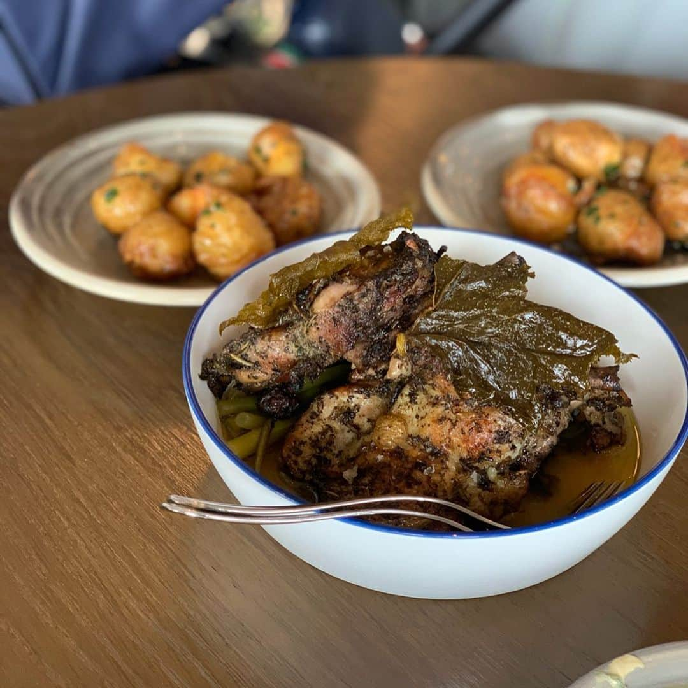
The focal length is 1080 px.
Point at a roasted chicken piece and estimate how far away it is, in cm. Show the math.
Pixel: (439, 440)
Opposite edges: (282, 454), (620, 427)
Apparent size = sqrt((620 - 282)**2 + (454 - 427)**2) = 339 px
Actual size ~ 13.9 cm
Distance = focal length * actual size / apparent size = 1080 * 13.9 / 339 = 44.3 cm
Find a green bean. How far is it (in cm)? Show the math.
Pixel: (253, 437)
Opposite edges: (230, 450), (293, 423)
Apparent size = sqrt((293 - 230)**2 + (450 - 423)**2) = 69 px
Actual size ~ 2.9 cm
Distance = focal length * actual size / apparent size = 1080 * 2.9 / 69 = 45.4 cm
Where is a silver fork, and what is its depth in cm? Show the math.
Pixel: (353, 509)
Opposite edges: (164, 506), (618, 489)
Apparent size = sqrt((618 - 164)**2 + (506 - 489)**2) = 454 px
Actual size ~ 16.8 cm
Distance = focal length * actual size / apparent size = 1080 * 16.8 / 454 = 40.0 cm
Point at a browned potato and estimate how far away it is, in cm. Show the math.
Pixel: (619, 230)
Opposite edges: (580, 212), (662, 250)
Apparent size = sqrt((662 - 580)**2 + (250 - 212)**2) = 90 px
Actual size ~ 5.2 cm
Distance = focal length * actual size / apparent size = 1080 * 5.2 / 90 = 62.4 cm
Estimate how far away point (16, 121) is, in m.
0.73
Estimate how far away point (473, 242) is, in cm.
51.7
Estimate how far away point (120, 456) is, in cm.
49.0
